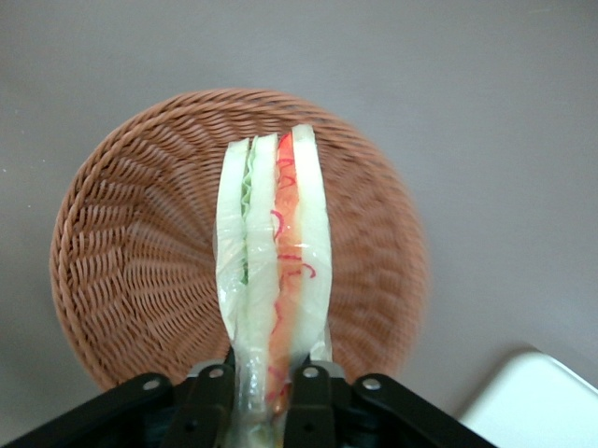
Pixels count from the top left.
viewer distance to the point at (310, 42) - 0.308 m
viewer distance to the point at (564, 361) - 0.354 m
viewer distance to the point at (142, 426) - 0.102 m
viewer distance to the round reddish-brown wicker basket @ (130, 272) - 0.324 m
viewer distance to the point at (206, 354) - 0.334 m
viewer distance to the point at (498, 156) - 0.324 m
